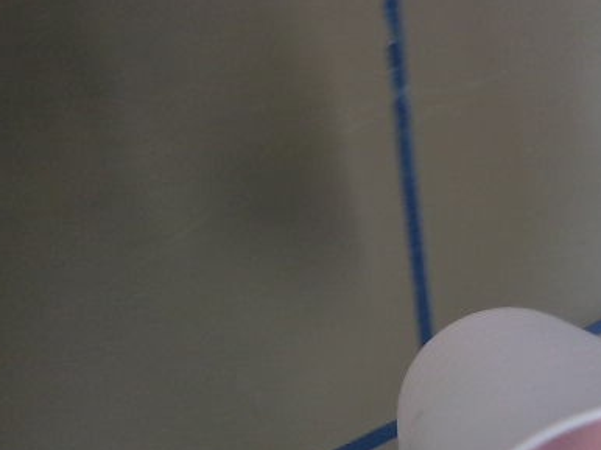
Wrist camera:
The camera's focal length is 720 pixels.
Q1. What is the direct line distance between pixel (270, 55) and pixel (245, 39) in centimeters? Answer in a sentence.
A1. It comes to 1.4 cm.

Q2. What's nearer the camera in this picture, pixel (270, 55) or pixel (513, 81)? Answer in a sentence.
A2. Pixel (270, 55) is the nearer one.

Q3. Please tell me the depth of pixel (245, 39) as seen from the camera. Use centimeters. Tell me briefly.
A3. Close to 32.3 cm.

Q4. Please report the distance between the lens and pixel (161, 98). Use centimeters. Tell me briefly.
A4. 30.5 cm.

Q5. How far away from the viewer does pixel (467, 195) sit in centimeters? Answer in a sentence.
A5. It's 40.4 cm away.

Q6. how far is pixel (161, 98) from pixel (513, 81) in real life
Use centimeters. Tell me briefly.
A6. About 21.4 cm.

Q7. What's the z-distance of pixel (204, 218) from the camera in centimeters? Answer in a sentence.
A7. I'd say 32.0 cm.

